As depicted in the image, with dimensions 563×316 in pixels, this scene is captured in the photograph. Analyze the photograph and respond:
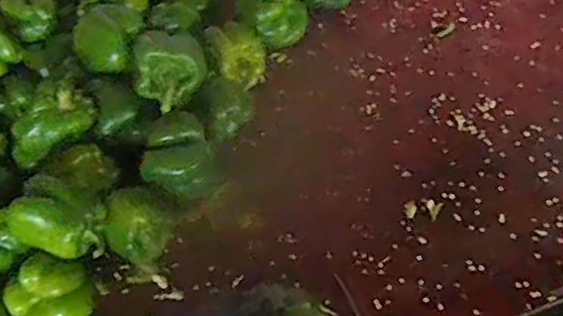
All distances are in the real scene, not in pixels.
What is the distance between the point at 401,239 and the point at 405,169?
81 millimetres

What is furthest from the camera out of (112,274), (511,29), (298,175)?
(511,29)

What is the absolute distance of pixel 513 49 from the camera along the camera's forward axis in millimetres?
711

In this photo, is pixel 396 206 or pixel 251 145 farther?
pixel 251 145

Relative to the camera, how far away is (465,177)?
608 mm

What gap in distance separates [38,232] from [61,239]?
2.1 centimetres

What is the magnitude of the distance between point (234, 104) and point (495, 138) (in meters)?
0.290

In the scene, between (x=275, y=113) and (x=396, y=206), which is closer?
(x=396, y=206)

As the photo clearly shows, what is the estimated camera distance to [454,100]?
67.1cm

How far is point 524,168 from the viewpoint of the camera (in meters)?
0.612

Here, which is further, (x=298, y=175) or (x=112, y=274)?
(x=298, y=175)

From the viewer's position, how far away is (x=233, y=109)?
24.65 inches

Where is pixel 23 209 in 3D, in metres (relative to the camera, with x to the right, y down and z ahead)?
(-0.224, 0.045, 0.504)

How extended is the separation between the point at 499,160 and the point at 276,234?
0.253 m

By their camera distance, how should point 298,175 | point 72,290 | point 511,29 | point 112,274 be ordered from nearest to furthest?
point 72,290 < point 112,274 < point 298,175 < point 511,29

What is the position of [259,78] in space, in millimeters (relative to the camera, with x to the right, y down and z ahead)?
(-27, -96, 694)

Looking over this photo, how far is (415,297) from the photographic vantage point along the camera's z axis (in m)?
0.538

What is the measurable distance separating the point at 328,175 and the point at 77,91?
0.914 feet

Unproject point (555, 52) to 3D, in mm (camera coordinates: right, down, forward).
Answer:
(332, -128, 701)

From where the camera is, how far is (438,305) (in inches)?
20.97

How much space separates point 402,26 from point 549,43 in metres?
0.178

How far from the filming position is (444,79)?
0.692 m

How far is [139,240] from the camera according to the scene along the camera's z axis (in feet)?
1.807
